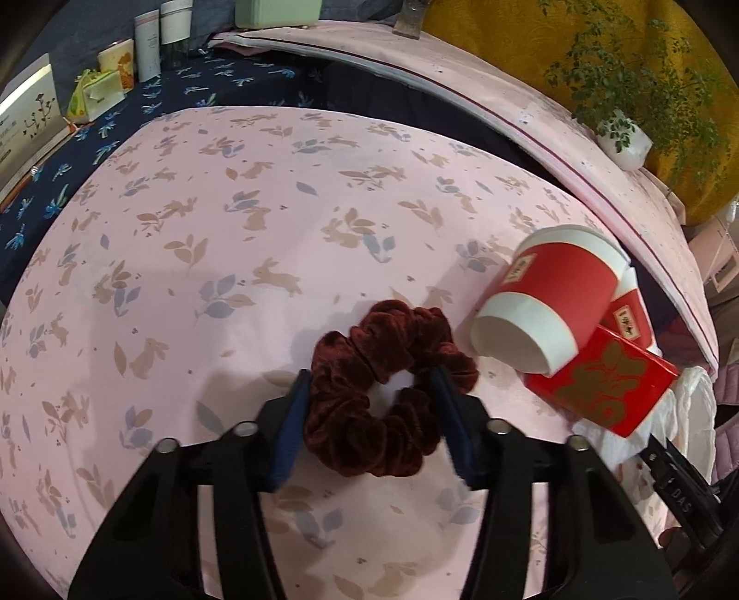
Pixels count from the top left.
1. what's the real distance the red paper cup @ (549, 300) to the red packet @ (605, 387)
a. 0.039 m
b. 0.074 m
b. 0.074 m
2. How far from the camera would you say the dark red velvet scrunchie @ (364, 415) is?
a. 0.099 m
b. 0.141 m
a. 0.099 m
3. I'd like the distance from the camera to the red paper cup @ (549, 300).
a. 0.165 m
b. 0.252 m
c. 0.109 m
c. 0.109 m
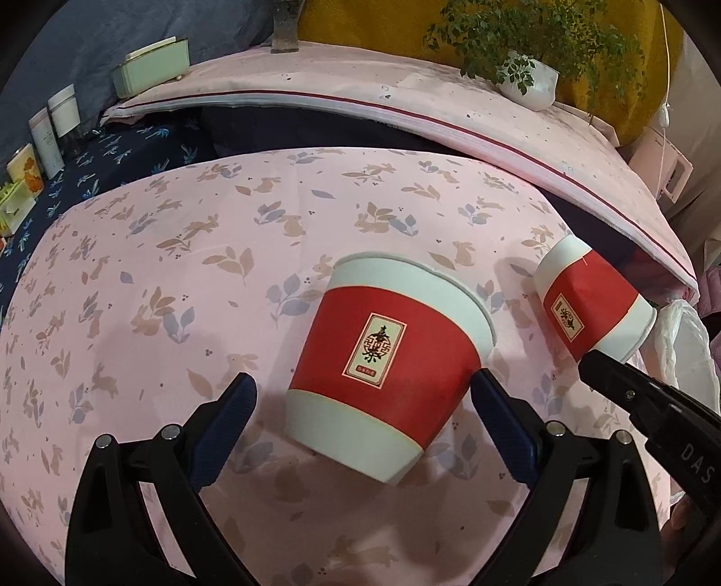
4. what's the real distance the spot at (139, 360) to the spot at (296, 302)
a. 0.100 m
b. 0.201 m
a. 0.100 m
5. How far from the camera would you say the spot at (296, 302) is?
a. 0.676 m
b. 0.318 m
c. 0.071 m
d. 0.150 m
d. 0.150 m
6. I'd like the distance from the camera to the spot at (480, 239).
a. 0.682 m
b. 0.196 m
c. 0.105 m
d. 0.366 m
b. 0.196 m
